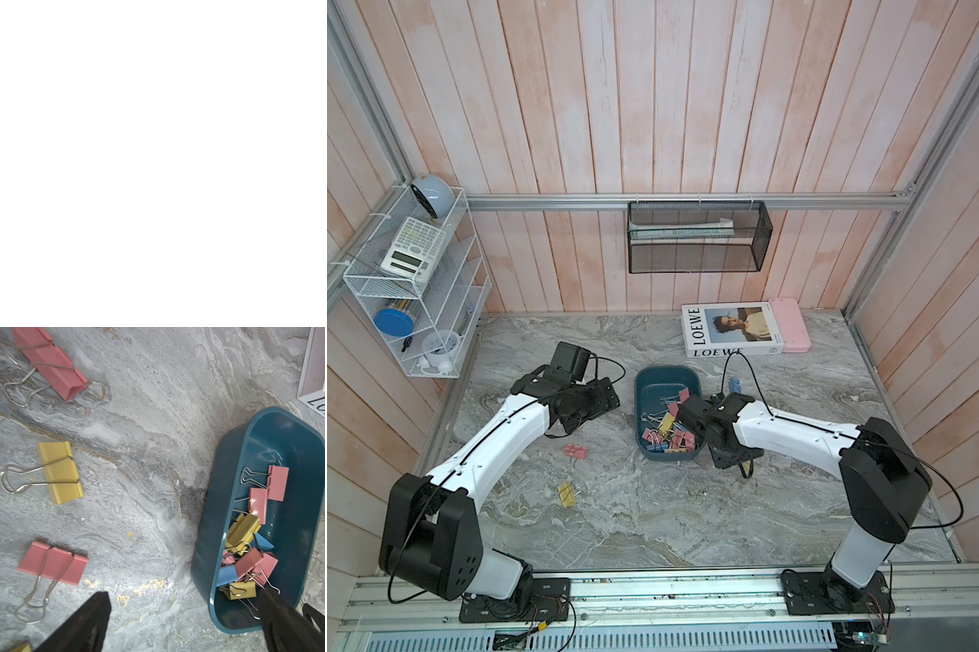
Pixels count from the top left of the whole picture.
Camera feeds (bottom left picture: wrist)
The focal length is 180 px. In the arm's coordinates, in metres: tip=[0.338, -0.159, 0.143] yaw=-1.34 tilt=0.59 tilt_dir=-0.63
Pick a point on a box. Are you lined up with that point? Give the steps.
Box: at (205, 524)
Where the gripper would land: (133, 530)
Offset right in the image: about 0.083 m
Offset up in the image: about 0.001 m
Image right, in the arm's axes = (cos(yaw), sin(yaw)) = (cos(-1.34), sin(-1.34)) = (0.229, -0.973)
Image up, in the arm's axes = (-sin(yaw), cos(yaw)) = (0.973, 0.229)
Move = offset right * image right + offset up * image up = 0.083 * (0.229, -0.973) + 0.001 * (0.973, 0.229) = (0.020, -0.081) m
New position = tip + move = (0.338, -0.159) + (0.020, -0.081) = (0.358, -0.240) m
Length of the move = sqrt(0.020^2 + (-0.081)^2) = 0.083 m
Lined up (within 0.02 m)? 0.083 >= 0.02, so no
